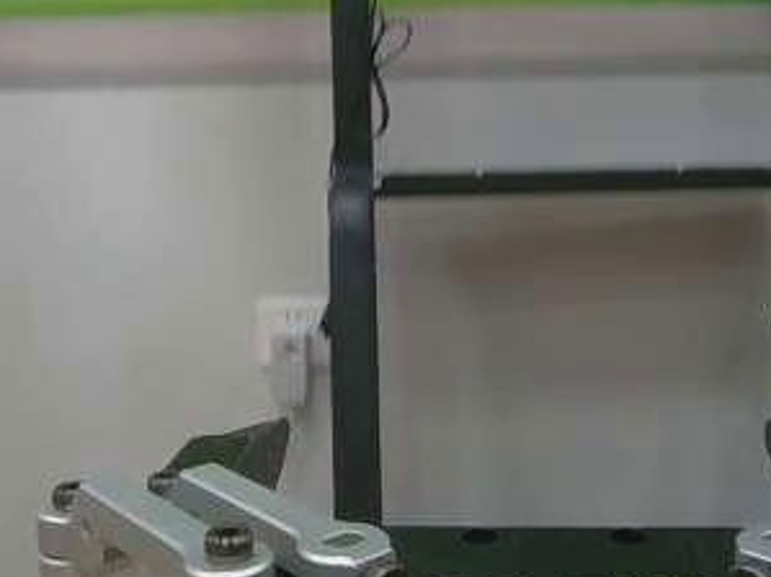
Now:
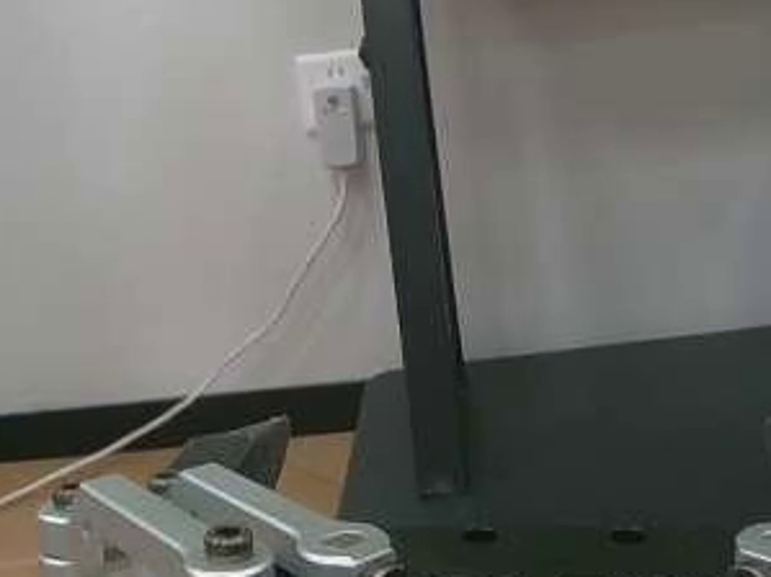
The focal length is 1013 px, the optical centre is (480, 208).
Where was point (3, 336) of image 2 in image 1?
out of view
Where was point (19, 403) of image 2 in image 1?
out of view
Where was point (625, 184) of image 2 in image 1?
[543, 436]
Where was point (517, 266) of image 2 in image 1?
[440, 503]
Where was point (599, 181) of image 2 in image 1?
[520, 432]
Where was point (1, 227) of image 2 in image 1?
out of view
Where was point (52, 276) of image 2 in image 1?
[5, 480]
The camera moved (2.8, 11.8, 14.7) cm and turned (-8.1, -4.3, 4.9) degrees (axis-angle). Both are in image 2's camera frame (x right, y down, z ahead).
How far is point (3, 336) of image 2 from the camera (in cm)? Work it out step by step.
Same point in image 1: out of view, so can't triangulate
Depth by eye ≈ 116.4 cm
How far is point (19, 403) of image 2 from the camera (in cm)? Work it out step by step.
Same point in image 1: out of view, so can't triangulate
Depth by eye ≈ 118.3 cm
